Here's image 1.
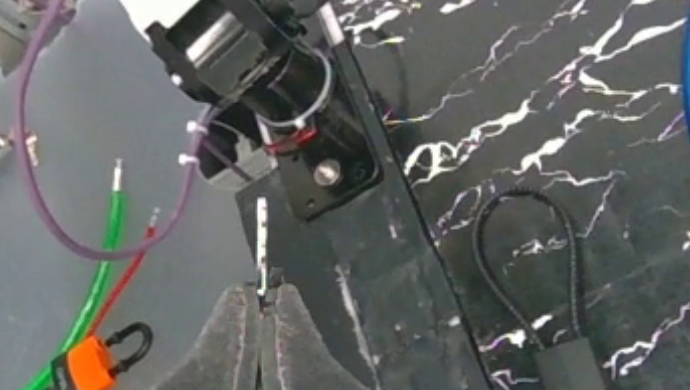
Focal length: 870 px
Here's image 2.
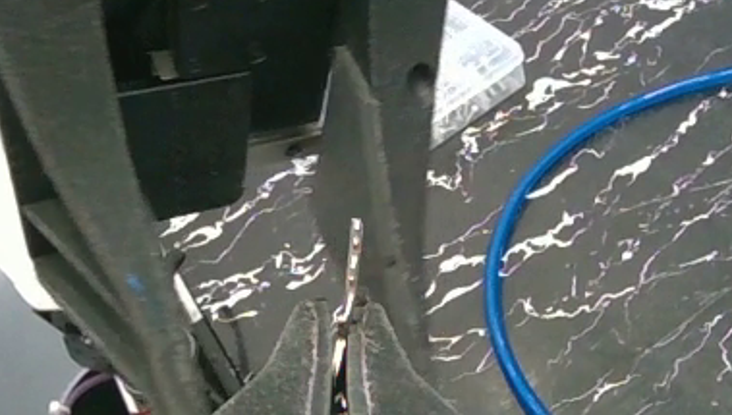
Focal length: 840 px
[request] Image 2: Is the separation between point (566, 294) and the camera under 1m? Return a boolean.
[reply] true
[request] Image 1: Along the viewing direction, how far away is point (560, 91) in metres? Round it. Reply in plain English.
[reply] The camera sees point (560, 91) at a depth of 0.55m.
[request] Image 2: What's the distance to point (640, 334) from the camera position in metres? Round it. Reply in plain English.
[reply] In camera coordinates, point (640, 334) has a depth of 0.57m.
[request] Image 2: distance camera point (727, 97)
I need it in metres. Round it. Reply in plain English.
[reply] From where the picture was taken, point (727, 97) is about 0.67m away.
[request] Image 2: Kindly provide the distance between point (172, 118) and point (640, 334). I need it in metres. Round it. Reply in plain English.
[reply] The actual distance between point (172, 118) and point (640, 334) is close to 0.45m.
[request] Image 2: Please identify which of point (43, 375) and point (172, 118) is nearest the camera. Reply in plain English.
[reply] Weighing point (43, 375) against point (172, 118) for camera distance, the nearer is point (172, 118).
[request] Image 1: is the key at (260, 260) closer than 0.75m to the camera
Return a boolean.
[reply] true
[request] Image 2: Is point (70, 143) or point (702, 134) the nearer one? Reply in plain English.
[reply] Comparing how far point (70, 143) and point (702, 134) are from the camera, the nearer is point (70, 143).
